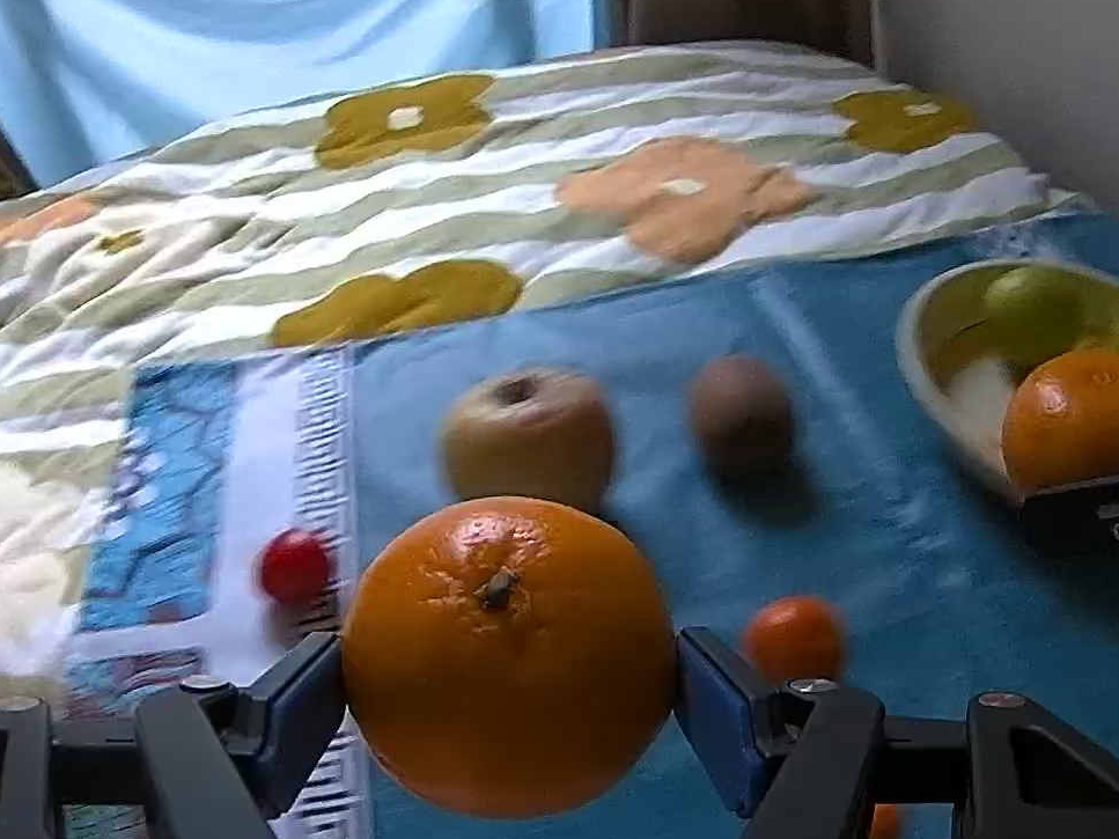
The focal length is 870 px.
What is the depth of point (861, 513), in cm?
33.7
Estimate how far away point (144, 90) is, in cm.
143.3
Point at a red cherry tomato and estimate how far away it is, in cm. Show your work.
Position in the image: (296, 561)
Edge pixels: (294, 529), (294, 605)
Size in the image = 605 − 529 = 76 px
True size ≈ 3.0 cm
Distance = focal length × true size ÷ size in the image = 870 × 3.0 ÷ 76 = 34.3 cm
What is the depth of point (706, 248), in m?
0.861
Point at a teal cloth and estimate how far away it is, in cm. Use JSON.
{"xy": [952, 609], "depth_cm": 29.3}
